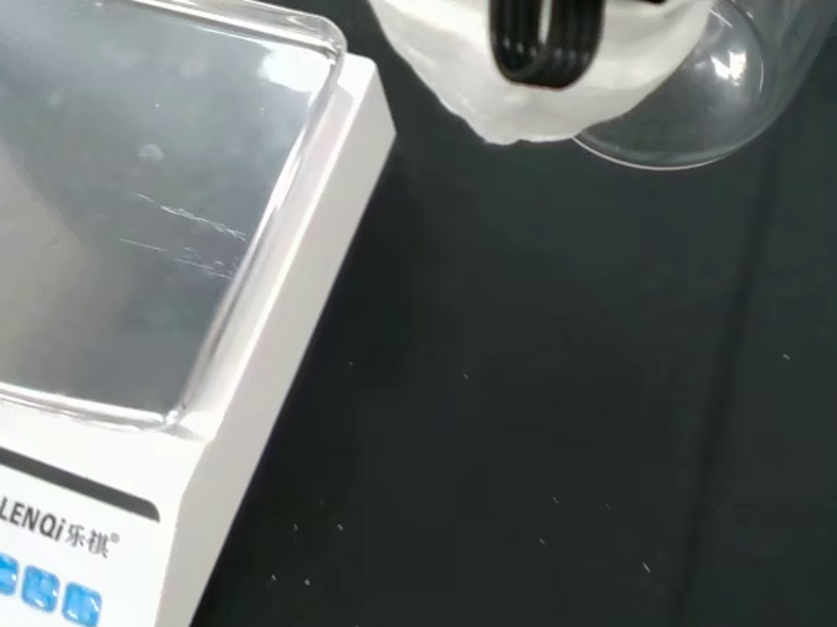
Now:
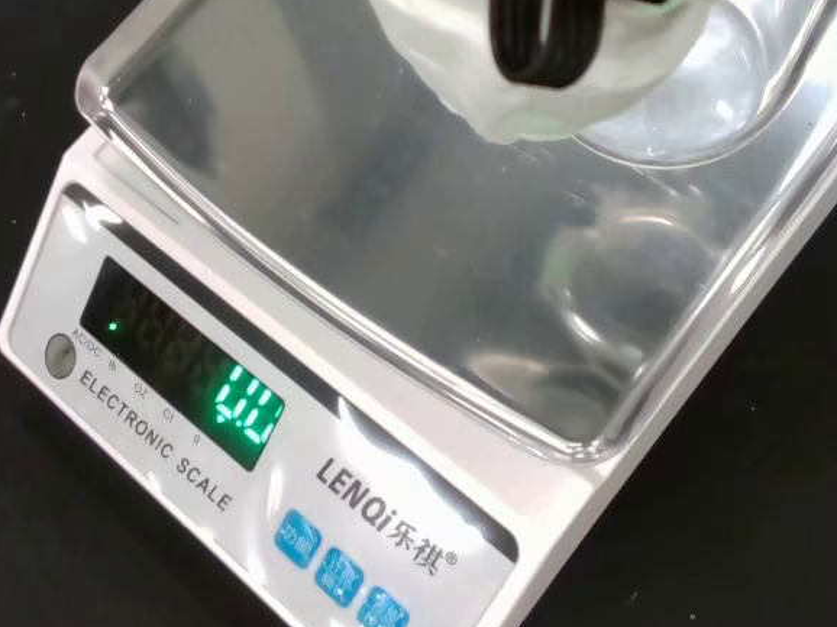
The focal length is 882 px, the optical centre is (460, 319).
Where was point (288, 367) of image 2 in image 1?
out of view
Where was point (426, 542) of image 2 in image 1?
[93, 533]
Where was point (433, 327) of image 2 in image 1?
[41, 367]
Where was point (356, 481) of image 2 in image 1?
[28, 508]
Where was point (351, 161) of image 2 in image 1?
out of view
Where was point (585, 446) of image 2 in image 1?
[168, 415]
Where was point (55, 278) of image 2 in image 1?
out of view
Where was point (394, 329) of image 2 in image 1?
[10, 378]
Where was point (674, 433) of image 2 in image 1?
[298, 396]
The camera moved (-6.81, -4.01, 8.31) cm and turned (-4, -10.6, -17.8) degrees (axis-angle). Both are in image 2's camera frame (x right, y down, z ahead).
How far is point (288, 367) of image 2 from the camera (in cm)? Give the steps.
In image 1: out of view, so can't triangulate
Depth by eye ≈ 24.4 cm
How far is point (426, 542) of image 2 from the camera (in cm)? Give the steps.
In image 1: (93, 533)
Lens distortion: small
Corrected for the turn = (93, 533) rotated by (4, 10.6, 17.8) degrees = (239, 370)
Disparity in x = 239 - 426 = -187 px
Pixels from centre = 239 - 460 = -221 px
Depth = (focal length * move right - pixels from centre * move ahead) / disparity = (882 * (-6.81) - (-221) * 8.31) / (-187) = (-6006.42 - (-1836.51)) / (-187) = -4169.91 / (-187) = 22.3 cm
